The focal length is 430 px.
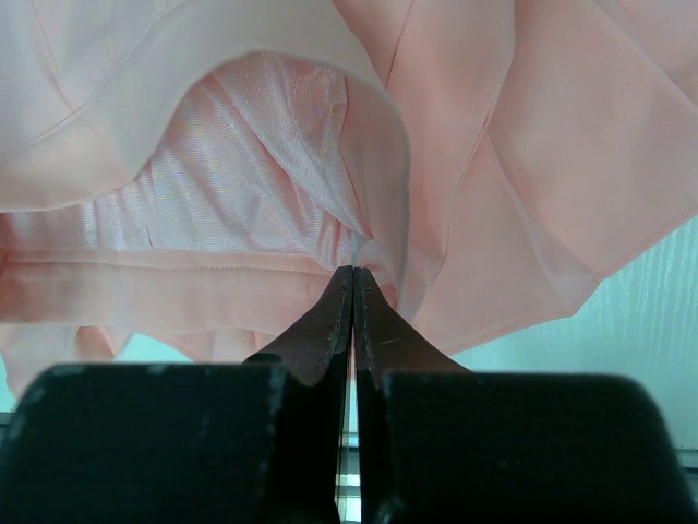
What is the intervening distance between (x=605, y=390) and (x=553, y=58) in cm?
19.9

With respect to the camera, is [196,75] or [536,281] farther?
[536,281]

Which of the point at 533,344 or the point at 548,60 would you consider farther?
the point at 533,344

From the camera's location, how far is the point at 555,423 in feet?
0.10

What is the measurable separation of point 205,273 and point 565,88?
0.21 meters

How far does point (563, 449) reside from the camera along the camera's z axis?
0.101 ft

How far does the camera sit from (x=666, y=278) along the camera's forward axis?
0.24 m

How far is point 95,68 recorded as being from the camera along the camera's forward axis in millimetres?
199

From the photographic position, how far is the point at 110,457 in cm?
3.1

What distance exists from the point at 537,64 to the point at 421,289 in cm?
12.2

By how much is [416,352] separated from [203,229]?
17.3 centimetres

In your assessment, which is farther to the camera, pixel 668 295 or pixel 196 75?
pixel 668 295

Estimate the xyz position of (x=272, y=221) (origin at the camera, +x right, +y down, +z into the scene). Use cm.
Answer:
(-4.3, -1.6, 22.3)

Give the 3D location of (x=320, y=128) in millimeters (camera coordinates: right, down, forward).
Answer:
(-16, -56, 196)

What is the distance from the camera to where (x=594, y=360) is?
0.25 metres

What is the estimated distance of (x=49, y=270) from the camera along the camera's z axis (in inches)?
9.43

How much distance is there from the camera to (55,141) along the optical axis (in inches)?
8.20

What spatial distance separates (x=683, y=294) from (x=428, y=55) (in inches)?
7.86

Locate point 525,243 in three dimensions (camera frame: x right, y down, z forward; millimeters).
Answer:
(90, -4, 220)

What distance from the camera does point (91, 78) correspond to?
20.1 centimetres

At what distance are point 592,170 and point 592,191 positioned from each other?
0.01 metres
